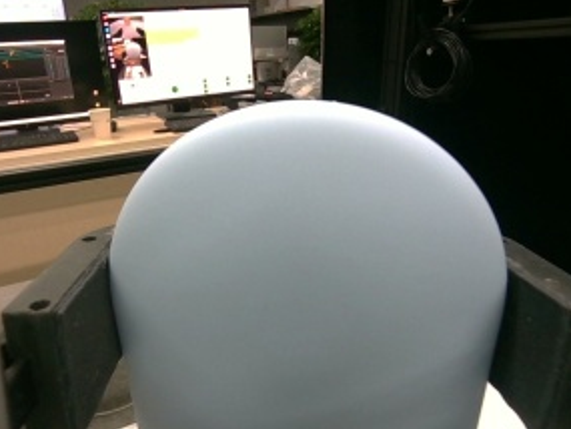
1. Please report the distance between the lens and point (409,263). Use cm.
About 7.4 centimeters.
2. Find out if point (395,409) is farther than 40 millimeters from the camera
Yes.
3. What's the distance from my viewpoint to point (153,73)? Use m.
Its depth is about 1.724 meters.
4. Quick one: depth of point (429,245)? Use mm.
About 75 millimeters.
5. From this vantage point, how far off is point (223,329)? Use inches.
Its depth is about 2.9 inches.
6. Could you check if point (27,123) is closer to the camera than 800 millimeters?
No.
